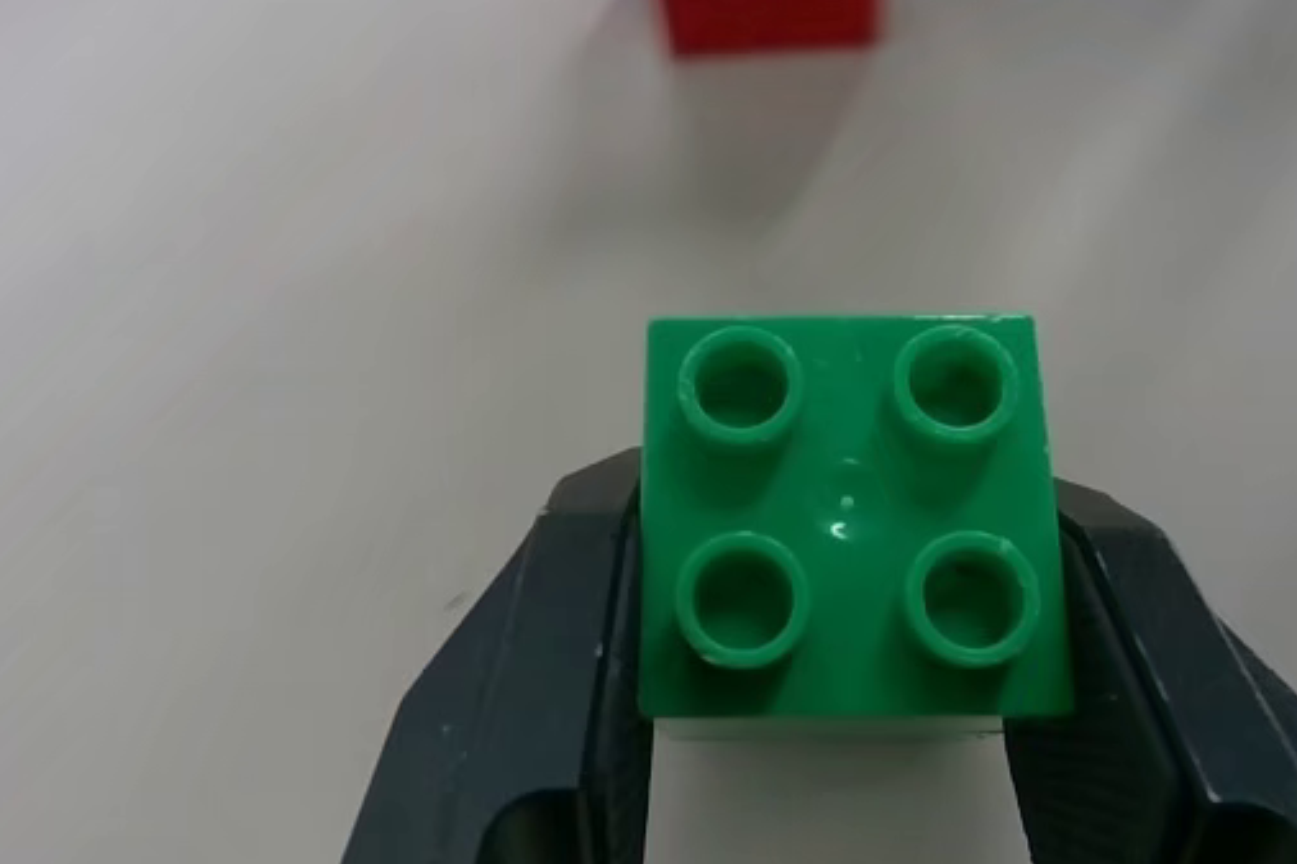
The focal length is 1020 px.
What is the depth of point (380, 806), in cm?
6.0
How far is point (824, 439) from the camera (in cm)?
8.0
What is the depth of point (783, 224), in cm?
14.1
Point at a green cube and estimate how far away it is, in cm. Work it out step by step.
Position in the image: (849, 524)
Edges: (642, 517), (1054, 517)
Apparent size = 1054 - 642 = 412 px
True size ≈ 3.2 cm
Distance from the camera = focal length × true size / apparent size = 1020 × 3.2 / 412 = 7.9 cm
